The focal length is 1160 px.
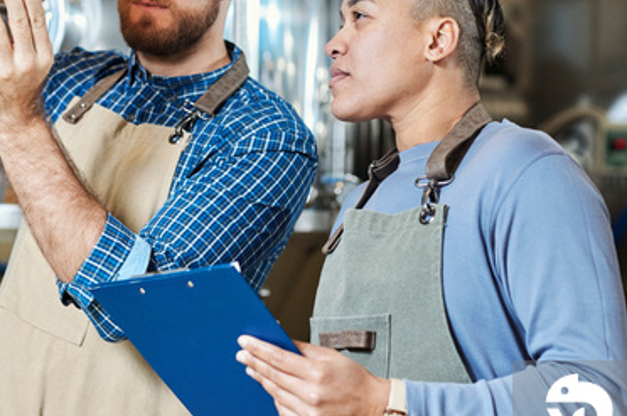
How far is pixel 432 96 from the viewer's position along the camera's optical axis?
1.24 m

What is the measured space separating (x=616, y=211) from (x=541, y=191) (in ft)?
9.29

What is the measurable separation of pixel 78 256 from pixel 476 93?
1.51 ft

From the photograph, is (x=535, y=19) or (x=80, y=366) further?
(x=535, y=19)

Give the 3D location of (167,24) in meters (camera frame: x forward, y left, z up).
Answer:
(1.46, 0.19, 0.23)

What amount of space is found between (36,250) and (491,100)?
297 centimetres

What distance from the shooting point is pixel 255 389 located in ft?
3.46

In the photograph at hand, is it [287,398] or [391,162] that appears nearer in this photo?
[287,398]

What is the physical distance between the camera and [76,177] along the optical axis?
1236 mm

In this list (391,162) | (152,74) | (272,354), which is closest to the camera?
(272,354)

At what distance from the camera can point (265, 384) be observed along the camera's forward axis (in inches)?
38.8

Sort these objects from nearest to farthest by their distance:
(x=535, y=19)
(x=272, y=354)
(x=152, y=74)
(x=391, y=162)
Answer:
1. (x=272, y=354)
2. (x=391, y=162)
3. (x=152, y=74)
4. (x=535, y=19)

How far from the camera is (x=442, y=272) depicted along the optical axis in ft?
3.65

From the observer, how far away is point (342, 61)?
125 centimetres

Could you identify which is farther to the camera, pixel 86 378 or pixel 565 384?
pixel 86 378

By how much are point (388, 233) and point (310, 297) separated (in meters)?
1.17

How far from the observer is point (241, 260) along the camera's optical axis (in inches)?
53.2

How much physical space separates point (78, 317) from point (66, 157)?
0.81ft

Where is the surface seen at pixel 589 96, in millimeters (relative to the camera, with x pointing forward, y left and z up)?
(3835, -900, 365)

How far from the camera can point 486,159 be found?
1124 millimetres

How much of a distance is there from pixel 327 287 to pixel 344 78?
0.74ft

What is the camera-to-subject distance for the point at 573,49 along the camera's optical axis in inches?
154

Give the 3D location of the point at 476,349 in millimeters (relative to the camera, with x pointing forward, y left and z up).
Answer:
(1102, -152, -132)
